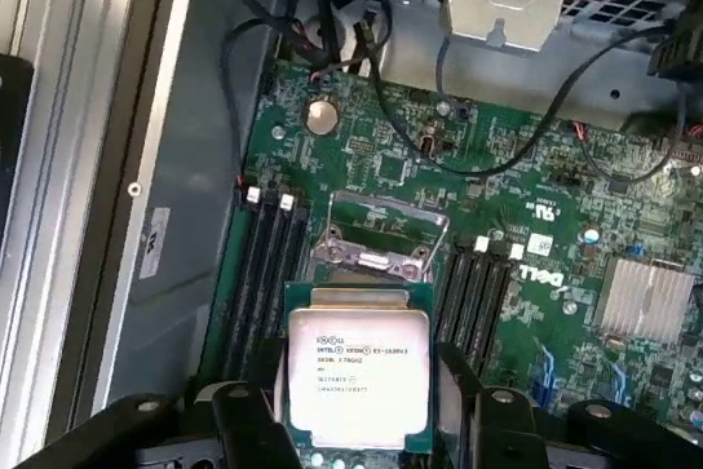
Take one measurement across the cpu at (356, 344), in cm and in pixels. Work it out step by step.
Physical size ~ 4.6 cm
Edges: (356, 449), (357, 286)
Size in the image = sqrt((357 - 356)**2 + (449 - 286)**2) = 163 px
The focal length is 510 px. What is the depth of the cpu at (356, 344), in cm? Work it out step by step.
Depth = focal length * physical size / size in the image = 510 * 4.6 / 163 = 14.4 cm
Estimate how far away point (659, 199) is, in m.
0.295
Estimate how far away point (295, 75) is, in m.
0.314
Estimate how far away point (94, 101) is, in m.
0.350
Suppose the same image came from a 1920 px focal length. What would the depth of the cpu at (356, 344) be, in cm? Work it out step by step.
Depth = focal length * physical size / size in the image = 1920 * 4.6 / 163 = 54.2 cm
